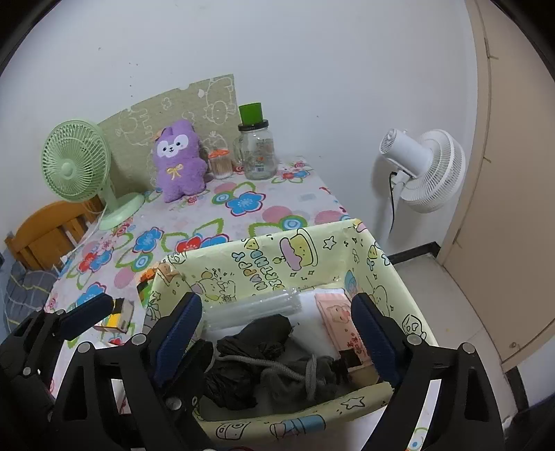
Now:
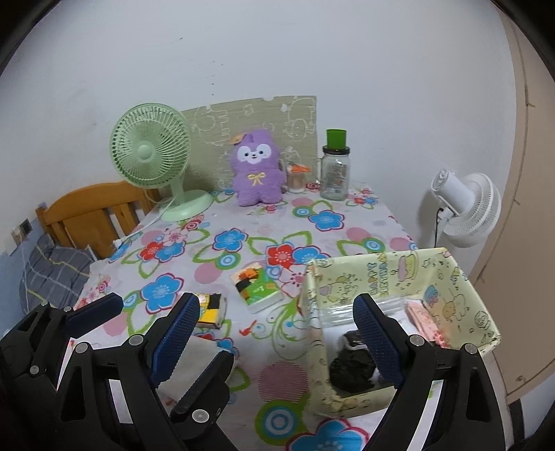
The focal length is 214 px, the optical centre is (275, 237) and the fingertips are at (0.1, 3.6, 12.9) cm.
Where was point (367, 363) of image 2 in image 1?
[235, 379]
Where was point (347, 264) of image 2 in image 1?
[205, 257]
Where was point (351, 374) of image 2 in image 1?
[219, 393]
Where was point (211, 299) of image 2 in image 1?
[116, 305]
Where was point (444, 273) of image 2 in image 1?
[359, 255]
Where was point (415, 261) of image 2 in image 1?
[308, 242]
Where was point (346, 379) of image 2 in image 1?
[214, 395]
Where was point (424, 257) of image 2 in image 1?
[322, 235]
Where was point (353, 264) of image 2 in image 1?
[212, 257]
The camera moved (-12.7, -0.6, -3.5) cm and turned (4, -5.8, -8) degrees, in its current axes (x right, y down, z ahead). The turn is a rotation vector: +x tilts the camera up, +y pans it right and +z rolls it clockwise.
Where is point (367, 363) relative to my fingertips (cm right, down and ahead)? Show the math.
Match in image 1: (235, 379)
Lens distortion: too large to triangulate
Depth by eye ≈ 17.5 cm
Right of the camera ≈ 9.3 cm
Down from the camera ≈ 12.7 cm
From the fingertips = (right, down, depth) − fingertips = (9.3, 12.7, 17.5) − (0.1, 3.6, 12.9) = (9.2, 9.1, 4.6) cm
If I closed now, would that point be between the fingertips? no
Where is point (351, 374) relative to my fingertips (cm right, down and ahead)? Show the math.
Match in image 1: (219, 393)
Lens distortion: too large to triangulate
Depth by eye ≈ 17.1 cm
Right of the camera ≈ 7.5 cm
Down from the camera ≈ 13.6 cm
From the fingertips = (right, down, depth) − fingertips = (7.5, 13.6, 17.1) − (0.1, 3.6, 12.9) = (7.4, 10.0, 4.2) cm
If I closed now, would that point be between the fingertips? no
